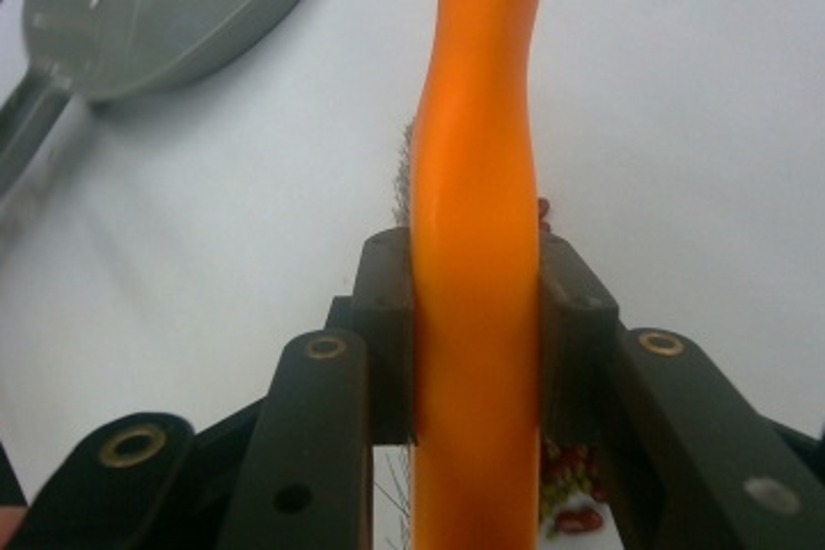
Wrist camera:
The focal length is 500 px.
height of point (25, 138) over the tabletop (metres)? approx. 0.032 m
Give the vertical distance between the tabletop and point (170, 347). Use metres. approx. 0.000 m
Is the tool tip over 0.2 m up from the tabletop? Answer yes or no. no
